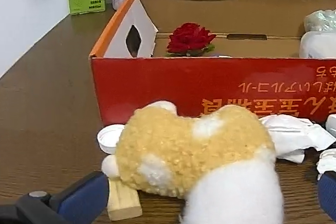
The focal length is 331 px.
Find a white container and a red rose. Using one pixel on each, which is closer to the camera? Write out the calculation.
White container: pixel (331, 49), depth ≈ 35.4 cm
Red rose: pixel (190, 38), depth ≈ 39.9 cm
Compare the depths: 35.4 < 39.9
Closer: white container
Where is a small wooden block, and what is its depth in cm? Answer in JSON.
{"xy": [125, 201], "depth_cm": 19.9}
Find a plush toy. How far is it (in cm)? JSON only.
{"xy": [199, 163], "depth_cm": 18.6}
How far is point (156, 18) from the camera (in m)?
0.46
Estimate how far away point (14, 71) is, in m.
0.38
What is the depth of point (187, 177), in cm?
18.8
